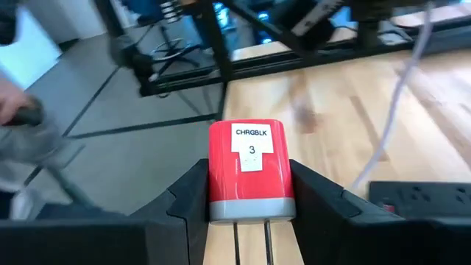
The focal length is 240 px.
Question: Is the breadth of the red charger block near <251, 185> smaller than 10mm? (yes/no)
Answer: No

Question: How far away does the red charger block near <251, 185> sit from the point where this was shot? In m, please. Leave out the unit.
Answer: 0.087

